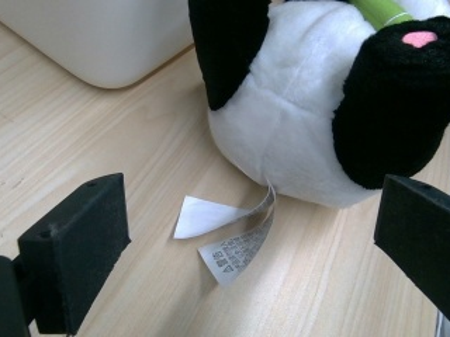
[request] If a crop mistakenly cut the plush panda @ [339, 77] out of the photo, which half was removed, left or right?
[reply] Right.
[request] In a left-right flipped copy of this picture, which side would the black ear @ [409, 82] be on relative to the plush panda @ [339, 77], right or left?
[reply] Left.
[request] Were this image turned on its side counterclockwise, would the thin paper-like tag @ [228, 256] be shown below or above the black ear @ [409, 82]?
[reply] Below.
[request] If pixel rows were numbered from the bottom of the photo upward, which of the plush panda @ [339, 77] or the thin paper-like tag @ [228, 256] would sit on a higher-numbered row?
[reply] The plush panda.
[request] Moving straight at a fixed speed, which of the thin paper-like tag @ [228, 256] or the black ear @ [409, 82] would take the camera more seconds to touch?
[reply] The thin paper-like tag.
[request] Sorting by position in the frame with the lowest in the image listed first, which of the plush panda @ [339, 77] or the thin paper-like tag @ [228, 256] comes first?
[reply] The thin paper-like tag.
